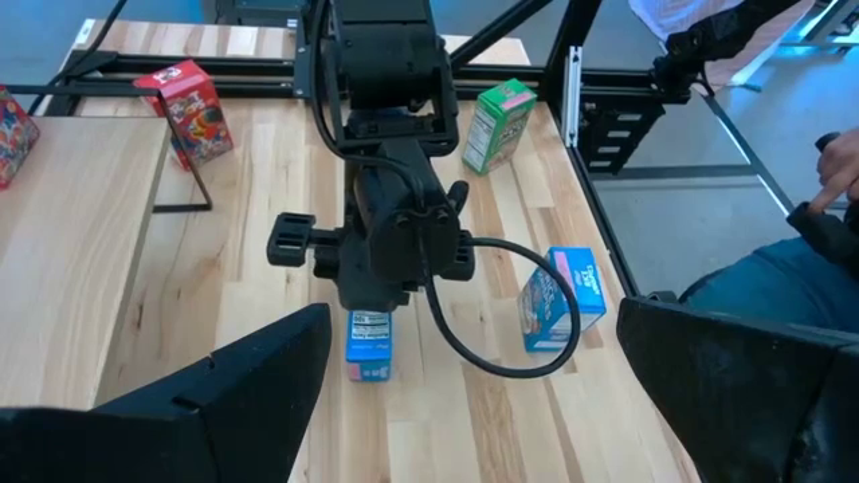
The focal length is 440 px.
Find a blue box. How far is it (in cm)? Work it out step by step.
Position in the image: (371, 324)
Edges: (347, 344), (392, 348)
Span in the image = √((392 - 347)² + (348 - 344)²) = 45 px
Actual span ≈ 4.3 cm
Distance from the camera = focal length × actual span / span in the image = 440 × 4.3 / 45 = 42.0 cm
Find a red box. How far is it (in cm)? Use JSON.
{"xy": [185, 86], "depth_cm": 49.6}
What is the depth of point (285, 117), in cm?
66.5
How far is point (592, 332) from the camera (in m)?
0.538
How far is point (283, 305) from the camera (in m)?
0.500
